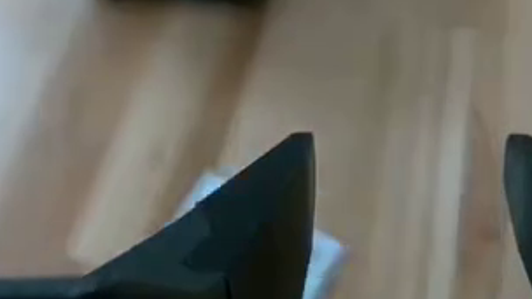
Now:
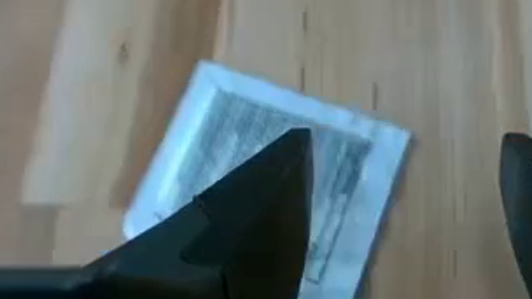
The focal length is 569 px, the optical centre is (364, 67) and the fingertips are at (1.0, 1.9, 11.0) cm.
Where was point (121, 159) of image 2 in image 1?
[141, 231]
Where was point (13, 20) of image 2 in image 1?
[84, 125]
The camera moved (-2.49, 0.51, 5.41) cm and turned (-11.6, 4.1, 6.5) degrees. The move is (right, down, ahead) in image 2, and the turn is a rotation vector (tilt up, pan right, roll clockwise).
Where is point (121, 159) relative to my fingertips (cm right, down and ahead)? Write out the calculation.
Match in image 1: (141, 231)
Lens distortion: small, but the point shifts too little to triangulate reliably
Depth by eye ≈ 13.3 cm
Right of the camera = (x − centre x) × depth ÷ focal length = (121 − 364) × 13.3 ÷ 569 = -5.7 cm
Down from the camera = (y − centre y) × depth ÷ focal length = (159 − 67) × 13.3 ÷ 569 = 2.2 cm
From the fingertips = (right, down, depth) − fingertips = (-5.7, 2.2, 13.3) − (1.0, 1.9, 11.0) = (-6.7, 0.3, 2.3) cm
Would closing now pinch that exact spot? no
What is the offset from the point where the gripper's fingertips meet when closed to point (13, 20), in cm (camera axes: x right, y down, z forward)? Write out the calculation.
Match in image 1: (84, 125)
Lens distortion: small, but the point shifts too little to triangulate reliably
Depth by eye ≈ 15.0 cm
Right of the camera ≈ -9.4 cm
Down from the camera ≈ -1.3 cm
From the fingertips = (right, down, depth) − fingertips = (-9.4, -1.3, 15.0) − (1.0, 1.9, 11.0) = (-10.4, -3.2, 4.0) cm
Would closing now pinch that exact spot? no
